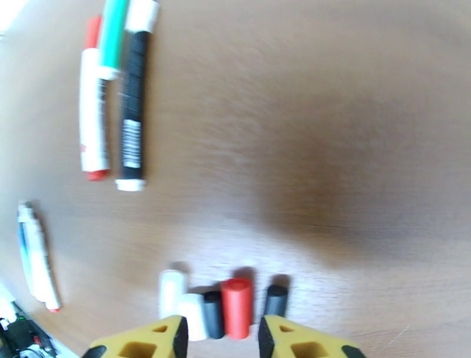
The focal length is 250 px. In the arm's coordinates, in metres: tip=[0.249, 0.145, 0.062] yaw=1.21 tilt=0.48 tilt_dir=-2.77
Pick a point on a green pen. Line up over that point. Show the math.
Green pen: pixel (115, 10)
Where the gripper would land: (264, 268)
Offset right in the picture ≈ -0.113 m
Offset up in the picture ≈ 0.196 m
Picture right, in the arm's axes = (cos(yaw), sin(yaw)) = (cos(1.21), sin(1.21)) = (0.353, 0.936)
Picture up, in the arm's axes = (-sin(yaw), cos(yaw)) = (-0.936, 0.353)
Move = offset right · picture right + offset up · picture up = -0.113 · (0.353, 0.936) + 0.196 · (-0.936, 0.353) = (-0.223, -0.037) m
Goal = tip + move = (0.249, 0.145) + (-0.223, -0.037) = (0.026, 0.108) m
Length of the move = √((-0.223)² + (-0.037)²) = 0.226 m
Lined up before moving (within 0.02 m)? 0.226 ≥ 0.02, so no
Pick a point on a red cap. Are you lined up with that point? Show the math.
Red cap: pixel (238, 289)
Where the gripper would land: (264, 268)
Offset right in the picture ≈ -0.011 m
Offset up in the picture ≈ -0.010 m
Picture right, in the arm's axes = (cos(yaw), sin(yaw)) = (cos(1.21), sin(1.21)) = (0.353, 0.936)
Picture up, in the arm's axes = (-sin(yaw), cos(yaw)) = (-0.936, 0.353)
Move = offset right · picture right + offset up · picture up = -0.011 · (0.353, 0.936) + (-0.010) · (-0.936, 0.353) = (0.005, -0.014) m
Goal = tip + move = (0.249, 0.145) + (0.005, -0.014) = (0.254, 0.131) m
Length of the move = √(0.005² + (-0.014)²) = 0.015 m
Lined up (within 0.02 m)? 0.015 < 0.02, so yes
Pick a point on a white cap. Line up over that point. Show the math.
White cap: pixel (190, 307)
Where the gripper would land: (264, 268)
Offset right in the picture ≈ -0.044 m
Offset up in the picture ≈ -0.031 m
Picture right, in the arm's axes = (cos(yaw), sin(yaw)) = (cos(1.21), sin(1.21)) = (0.353, 0.936)
Picture up, in the arm's axes = (-sin(yaw), cos(yaw)) = (-0.936, 0.353)
Move = offset right · picture right + offset up · picture up = -0.044 · (0.353, 0.936) + (-0.031) · (-0.936, 0.353) = (0.013, -0.052) m
Goal = tip + move = (0.249, 0.145) + (0.013, -0.052) = (0.262, 0.093) m
Length of the move = √(0.013² + (-0.052)²) = 0.054 m
Lined up before moving (within 0.02 m)? 0.054 ≥ 0.02, so no
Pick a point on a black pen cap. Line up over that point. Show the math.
Black pen cap: pixel (213, 301)
Where the gripper would land: (264, 268)
Offset right in the picture ≈ -0.028 m
Offset up in the picture ≈ -0.021 m
Picture right, in the arm's axes = (cos(yaw), sin(yaw)) = (cos(1.21), sin(1.21)) = (0.353, 0.936)
Picture up, in the arm's axes = (-sin(yaw), cos(yaw)) = (-0.936, 0.353)
Move = offset right · picture right + offset up · picture up = -0.028 · (0.353, 0.936) + (-0.021) · (-0.936, 0.353) = (0.010, -0.034) m
Goal = tip + move = (0.249, 0.145) + (0.010, -0.034) = (0.259, 0.111) m
Length of the move = √(0.010² + (-0.034)²) = 0.035 m
Lined up before moving (within 0.02 m)? 0.035 ≥ 0.02, so no
